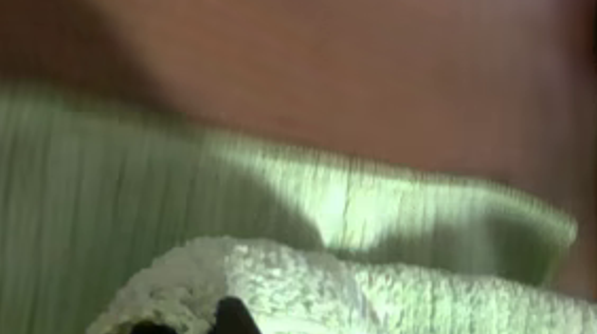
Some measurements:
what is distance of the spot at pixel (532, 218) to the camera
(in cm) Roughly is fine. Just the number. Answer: 38
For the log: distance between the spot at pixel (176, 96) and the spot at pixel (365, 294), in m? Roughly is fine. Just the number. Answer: 0.09
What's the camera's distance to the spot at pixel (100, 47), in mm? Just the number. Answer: 153
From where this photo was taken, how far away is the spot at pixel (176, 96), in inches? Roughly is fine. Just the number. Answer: 7
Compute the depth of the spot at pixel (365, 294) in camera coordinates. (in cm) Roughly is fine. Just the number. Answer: 23
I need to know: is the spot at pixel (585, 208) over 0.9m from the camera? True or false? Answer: false
